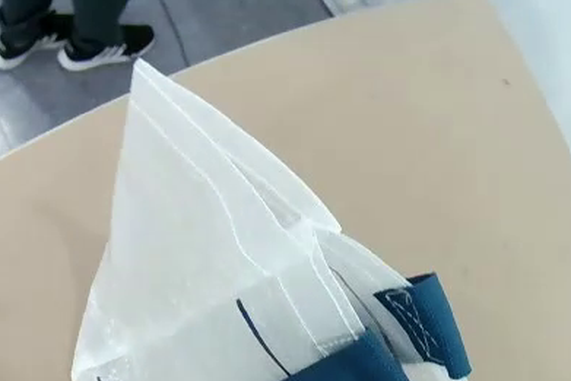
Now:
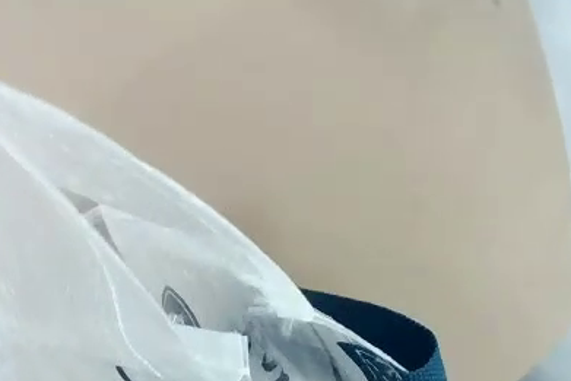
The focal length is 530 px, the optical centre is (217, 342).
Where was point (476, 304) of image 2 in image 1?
[534, 356]
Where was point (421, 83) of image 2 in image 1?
[452, 167]
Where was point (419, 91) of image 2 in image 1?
[451, 173]
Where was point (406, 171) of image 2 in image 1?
[452, 243]
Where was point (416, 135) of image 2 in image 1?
[455, 211]
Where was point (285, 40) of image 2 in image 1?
[335, 144]
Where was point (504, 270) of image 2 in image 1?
[554, 322]
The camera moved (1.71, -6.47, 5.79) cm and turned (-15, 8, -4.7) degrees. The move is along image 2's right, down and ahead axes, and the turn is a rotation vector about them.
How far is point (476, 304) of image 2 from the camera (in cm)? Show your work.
Match in image 1: (534, 356)
Lens distortion: too large to triangulate
Depth by eye ≈ 53.3 cm
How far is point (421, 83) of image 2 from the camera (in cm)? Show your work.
Match in image 1: (452, 167)
Lens distortion: too large to triangulate
Depth by eye ≈ 42.7 cm
